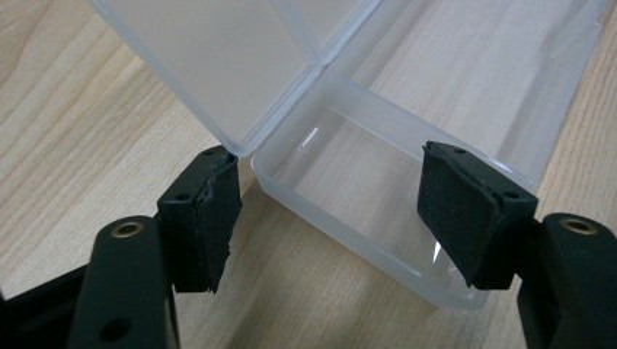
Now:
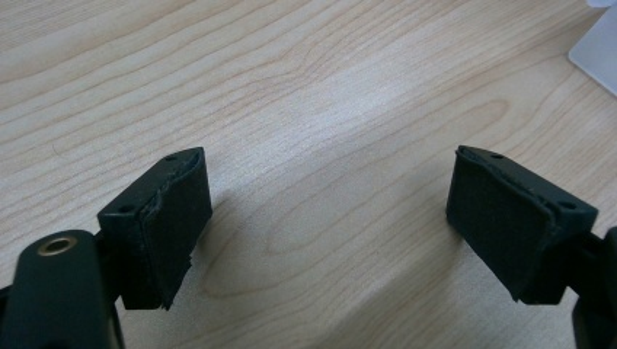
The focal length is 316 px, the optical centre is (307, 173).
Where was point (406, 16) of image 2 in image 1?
[72, 180]
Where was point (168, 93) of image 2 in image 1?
out of view
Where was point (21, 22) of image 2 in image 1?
out of view
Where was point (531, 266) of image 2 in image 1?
on the gripper
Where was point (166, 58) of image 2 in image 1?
out of view
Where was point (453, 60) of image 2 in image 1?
hidden
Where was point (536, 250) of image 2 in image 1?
on the gripper
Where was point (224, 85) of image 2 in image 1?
out of view
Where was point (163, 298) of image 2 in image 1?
on the gripper
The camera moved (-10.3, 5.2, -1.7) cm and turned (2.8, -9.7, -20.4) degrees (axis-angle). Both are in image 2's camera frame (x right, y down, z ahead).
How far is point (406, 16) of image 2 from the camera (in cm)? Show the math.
Match in image 1: (72, 180)
Lens distortion: small
With the camera's turn undone = (72, 180) rotated by (-2.8, 9.7, 20.4) degrees = (154, 129)
Disparity in x = 154 - 406 = -252 px
Pixels from centre = 154 - 307 = -153 px
Depth = (focal length * move right - pixels from centre * move ahead) / disparity = (316 * (-10.3) - (-153) * (-1.7)) / (-252) = (-3254.8 - 260.1) / (-252) = -3514.9 / (-252) = 13.9 cm
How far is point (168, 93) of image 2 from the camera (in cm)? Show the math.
Match in image 1: out of view, so can't triangulate
Estimated depth: about 11.9 cm
